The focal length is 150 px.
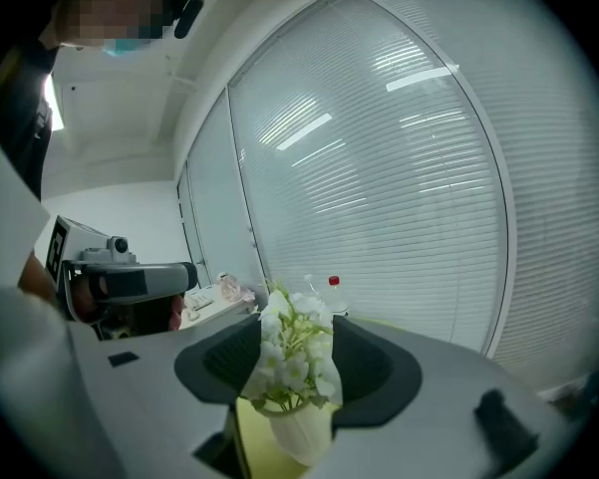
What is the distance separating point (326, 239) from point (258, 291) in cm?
65.5

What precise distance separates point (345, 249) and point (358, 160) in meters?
0.336

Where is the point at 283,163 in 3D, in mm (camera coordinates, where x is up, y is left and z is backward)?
(366, 75, -677)

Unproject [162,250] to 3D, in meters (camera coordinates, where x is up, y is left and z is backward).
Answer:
(-0.168, 2.190, -1.892)

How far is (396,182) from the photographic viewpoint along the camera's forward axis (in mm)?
424

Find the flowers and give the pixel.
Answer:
[291,359]

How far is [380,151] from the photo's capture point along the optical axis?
0.428 metres

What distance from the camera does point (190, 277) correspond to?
119 millimetres

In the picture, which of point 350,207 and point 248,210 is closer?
point 350,207

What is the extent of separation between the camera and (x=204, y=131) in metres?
1.148

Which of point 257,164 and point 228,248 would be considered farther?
point 228,248

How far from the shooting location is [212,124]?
3.384ft

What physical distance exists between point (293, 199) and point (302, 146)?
0.790 ft

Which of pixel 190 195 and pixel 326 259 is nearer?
pixel 326 259

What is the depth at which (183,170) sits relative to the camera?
1.705 meters

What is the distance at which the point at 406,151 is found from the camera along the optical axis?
379 millimetres

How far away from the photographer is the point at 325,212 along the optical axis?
604 mm

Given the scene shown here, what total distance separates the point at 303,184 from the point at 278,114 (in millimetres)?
416

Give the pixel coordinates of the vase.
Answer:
(306, 433)
